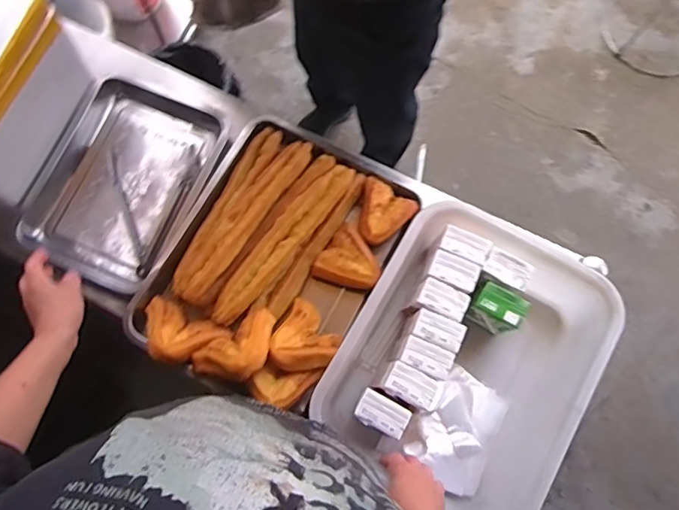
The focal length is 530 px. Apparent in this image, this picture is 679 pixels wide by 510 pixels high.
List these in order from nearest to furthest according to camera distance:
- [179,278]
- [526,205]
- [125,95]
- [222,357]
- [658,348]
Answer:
[222,357], [179,278], [125,95], [658,348], [526,205]

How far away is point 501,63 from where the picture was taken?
1.881 meters

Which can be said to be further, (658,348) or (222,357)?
(658,348)

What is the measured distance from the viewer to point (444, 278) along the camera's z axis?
76.9 cm

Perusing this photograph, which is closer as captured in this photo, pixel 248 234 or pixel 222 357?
pixel 222 357

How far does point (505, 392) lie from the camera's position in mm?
823

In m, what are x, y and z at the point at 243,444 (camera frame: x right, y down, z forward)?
(-0.062, 0.121, 0.337)

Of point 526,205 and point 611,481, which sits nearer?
point 611,481

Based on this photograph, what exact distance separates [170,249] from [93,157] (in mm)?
238

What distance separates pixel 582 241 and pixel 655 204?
24.7 cm

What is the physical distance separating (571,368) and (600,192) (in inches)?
46.42

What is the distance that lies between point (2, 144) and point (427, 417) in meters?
0.770

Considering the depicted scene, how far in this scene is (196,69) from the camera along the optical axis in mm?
1534

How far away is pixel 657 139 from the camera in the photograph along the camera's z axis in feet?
5.942

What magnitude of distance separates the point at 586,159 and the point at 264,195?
1.335 meters

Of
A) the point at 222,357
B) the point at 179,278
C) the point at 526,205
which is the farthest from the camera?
the point at 526,205

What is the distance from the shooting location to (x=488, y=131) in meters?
1.801

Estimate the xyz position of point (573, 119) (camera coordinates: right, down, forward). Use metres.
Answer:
(0.756, -0.439, 1.793)

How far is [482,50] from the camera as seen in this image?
1.895 m

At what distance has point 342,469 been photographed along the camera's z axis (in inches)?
15.68

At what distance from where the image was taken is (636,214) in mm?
1734

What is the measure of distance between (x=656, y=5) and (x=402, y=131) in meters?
1.237

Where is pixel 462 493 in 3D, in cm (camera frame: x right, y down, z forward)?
(17.2, 33.7, 76.9)
